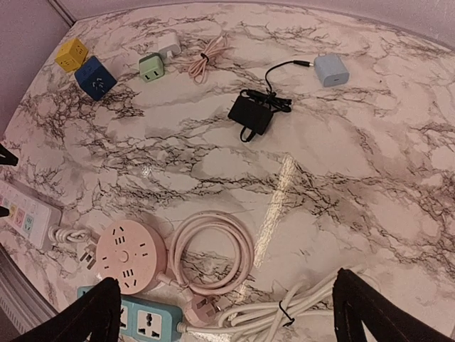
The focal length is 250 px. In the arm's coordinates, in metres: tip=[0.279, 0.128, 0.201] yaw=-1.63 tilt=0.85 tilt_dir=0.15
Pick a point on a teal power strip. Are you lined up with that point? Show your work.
Teal power strip: at (147, 320)
Where the gripper would land if lowered vertically: (261, 271)
Gap right in the image ≈ -0.136 m
Gap up in the image ≈ -0.065 m
Image right, in the arm's axes = (cos(yaw), sin(yaw)) = (cos(-1.63), sin(-1.63)) = (-0.059, -0.998)
Image up, in the arm's axes = (-sin(yaw), cos(yaw)) = (0.998, -0.059)
Move = gap right * image right + gap up * image up = -0.136 * (-0.059, -0.998) + (-0.065) * (0.998, -0.059) = (-0.057, 0.140) m
New position = tip + move = (0.279, 0.128) + (-0.057, 0.140) = (0.222, 0.268) m
Distance to move = sqrt((-0.057)^2 + 0.140^2) = 0.151 m
Lined up (within 0.02 m)? 0.151 >= 0.02, so no
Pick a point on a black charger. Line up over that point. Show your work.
Black charger: at (253, 110)
Where the gripper would land if lowered vertically: (261, 271)
Gap right in the image ≈ 0.003 m
Gap up in the image ≈ 0.197 m
Image right, in the arm's axes = (cos(yaw), sin(yaw)) = (cos(-1.63), sin(-1.63)) = (-0.059, -0.998)
Image up, in the arm's axes = (-sin(yaw), cos(yaw)) = (0.998, -0.059)
Move = gap right * image right + gap up * image up = 0.003 * (-0.059, -0.998) + 0.197 * (0.998, -0.059) = (0.196, -0.015) m
New position = tip + move = (0.279, 0.128) + (0.196, -0.015) = (0.475, 0.113) m
Distance to move = sqrt(0.196^2 + (-0.015)^2) = 0.197 m
Already lined up (within 0.02 m)? 0.197 >= 0.02, so no
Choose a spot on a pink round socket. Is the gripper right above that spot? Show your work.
Pink round socket: at (131, 256)
Where the gripper would land if lowered vertically: (261, 271)
Gap right in the image ≈ -0.160 m
Gap up in the image ≈ 0.017 m
Image right, in the arm's axes = (cos(yaw), sin(yaw)) = (cos(-1.63), sin(-1.63)) = (-0.059, -0.998)
Image up, in the arm's axes = (-sin(yaw), cos(yaw)) = (0.998, -0.059)
Move = gap right * image right + gap up * image up = -0.160 * (-0.059, -0.998) + 0.017 * (0.998, -0.059) = (0.026, 0.159) m
New position = tip + move = (0.279, 0.128) + (0.026, 0.159) = (0.305, 0.287) m
Distance to move = sqrt(0.026^2 + 0.159^2) = 0.161 m
Lined up (within 0.02 m)? 0.161 >= 0.02, so no
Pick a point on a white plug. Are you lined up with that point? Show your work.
White plug: at (168, 42)
Where the gripper would land if lowered vertically: (261, 271)
Gap right in the image ≈ -0.141 m
Gap up in the image ≈ 0.389 m
Image right, in the arm's axes = (cos(yaw), sin(yaw)) = (cos(-1.63), sin(-1.63)) = (-0.059, -0.998)
Image up, in the arm's axes = (-sin(yaw), cos(yaw)) = (0.998, -0.059)
Move = gap right * image right + gap up * image up = -0.141 * (-0.059, -0.998) + 0.389 * (0.998, -0.059) = (0.397, 0.118) m
New position = tip + move = (0.279, 0.128) + (0.397, 0.118) = (0.676, 0.246) m
Distance to move = sqrt(0.397^2 + 0.118^2) = 0.414 m
Lined up (within 0.02 m)? 0.414 >= 0.02, so no
